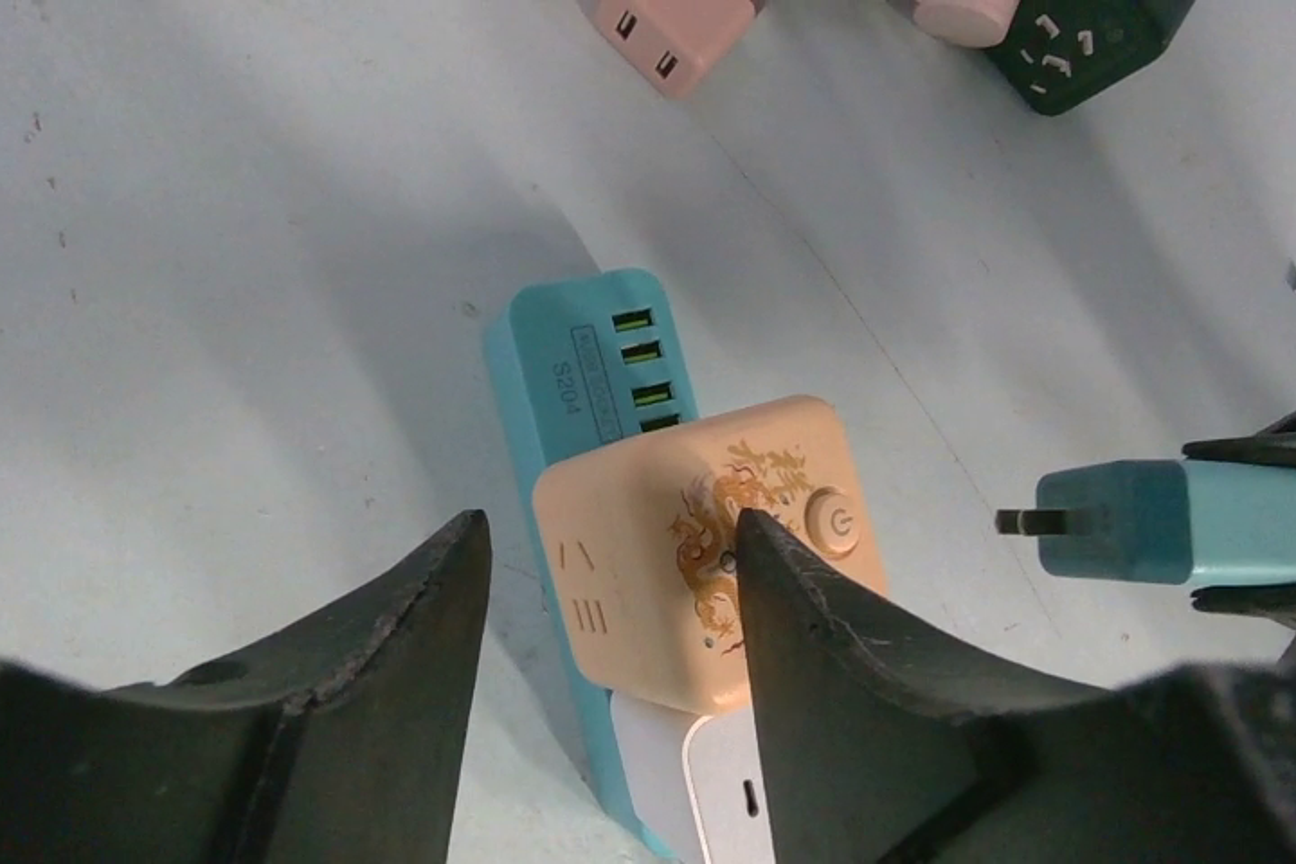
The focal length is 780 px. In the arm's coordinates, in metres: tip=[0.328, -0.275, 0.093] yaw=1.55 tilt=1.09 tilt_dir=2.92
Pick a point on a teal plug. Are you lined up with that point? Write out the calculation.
Teal plug: at (1161, 522)
Where the gripper would land if lowered vertically: (611, 525)
Error right in the picture ≈ 0.112 m
Error up in the picture ≈ 0.000 m
Picture right, in the arm's axes = (cos(yaw), sin(yaw)) = (cos(1.55), sin(1.55)) = (0.021, 1.000)
Picture up, in the arm's axes = (-sin(yaw), cos(yaw)) = (-1.000, 0.021)
Move = error right × picture right + error up × picture up = 0.112 × (0.021, 1.000) + 0.000 × (-1.000, 0.021) = (0.002, 0.112) m
Target = tip + move = (0.328, -0.275) + (0.002, 0.112) = (0.330, -0.163) m
Distance to move = √(0.002² + 0.112²) = 0.112 m
Lined up (within 0.02 m)? 0.112 ≥ 0.02, so no
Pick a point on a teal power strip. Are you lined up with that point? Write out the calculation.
Teal power strip: at (584, 350)
Where the gripper would land if lowered vertically: (611, 525)
Error right in the picture ≈ 0.012 m (measured parallel to the ground, though from here the point appears left of the landing spot)
Error up in the picture ≈ 0.050 m
Picture right, in the arm's axes = (cos(yaw), sin(yaw)) = (cos(1.55), sin(1.55)) = (0.021, 1.000)
Picture up, in the arm's axes = (-sin(yaw), cos(yaw)) = (-1.000, 0.021)
Move = error right × picture right + error up × picture up = 0.012 × (0.021, 1.000) + 0.050 × (-1.000, 0.021) = (-0.050, 0.013) m
Target = tip + move = (0.328, -0.275) + (-0.050, 0.013) = (0.278, -0.262) m
Distance to move = √((-0.050)² + 0.013²) = 0.052 m
Lined up (within 0.02 m)? 0.052 ≥ 0.02, so no
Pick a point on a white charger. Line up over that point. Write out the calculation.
White charger: at (690, 756)
Where the gripper would land if lowered vertically: (611, 525)
Error right in the picture ≈ 0.022 m
Error up in the picture ≈ -0.047 m
Picture right, in the arm's axes = (cos(yaw), sin(yaw)) = (cos(1.55), sin(1.55)) = (0.021, 1.000)
Picture up, in the arm's axes = (-sin(yaw), cos(yaw)) = (-1.000, 0.021)
Move = error right × picture right + error up × picture up = 0.022 × (0.021, 1.000) + (-0.047) × (-1.000, 0.021) = (0.047, 0.021) m
Target = tip + move = (0.328, -0.275) + (0.047, 0.021) = (0.375, -0.254) m
Distance to move = √(0.047² + 0.021²) = 0.051 m
Lined up already (within 0.02 m)? 0.051 ≥ 0.02, so no
